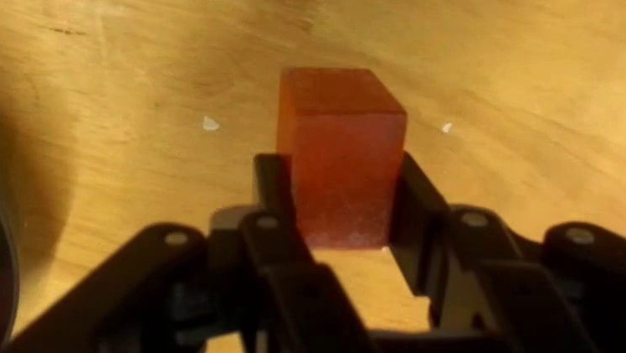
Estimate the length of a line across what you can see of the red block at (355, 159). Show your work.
True span ≈ 2.8 cm
Edge pixels: (289, 157), (402, 161)
Apparent span = √((402 - 289)² + (161 - 157)²) = 113 px
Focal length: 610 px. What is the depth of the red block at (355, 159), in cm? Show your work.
Distance = focal length × true span / apparent span = 610 × 2.8 / 113 = 15.1 cm
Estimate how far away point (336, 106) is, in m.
0.151
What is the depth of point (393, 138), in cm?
15.0
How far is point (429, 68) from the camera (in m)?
0.275
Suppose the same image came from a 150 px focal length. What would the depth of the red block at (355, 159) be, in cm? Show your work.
Distance = focal length × true span / apparent span = 150 × 2.8 / 113 = 3.7 cm
